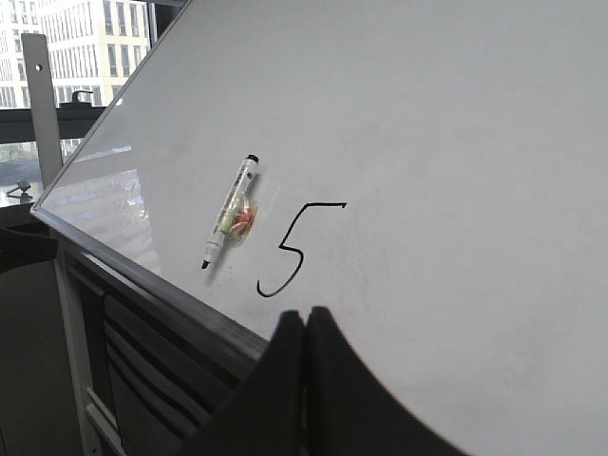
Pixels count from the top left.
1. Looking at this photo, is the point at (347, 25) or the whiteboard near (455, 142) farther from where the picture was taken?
point at (347, 25)
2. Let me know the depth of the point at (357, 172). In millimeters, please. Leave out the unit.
433
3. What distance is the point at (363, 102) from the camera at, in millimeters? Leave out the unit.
473
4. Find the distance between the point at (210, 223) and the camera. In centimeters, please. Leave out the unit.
52.8
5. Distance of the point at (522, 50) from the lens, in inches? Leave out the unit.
15.2
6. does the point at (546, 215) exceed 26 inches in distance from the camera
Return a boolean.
False
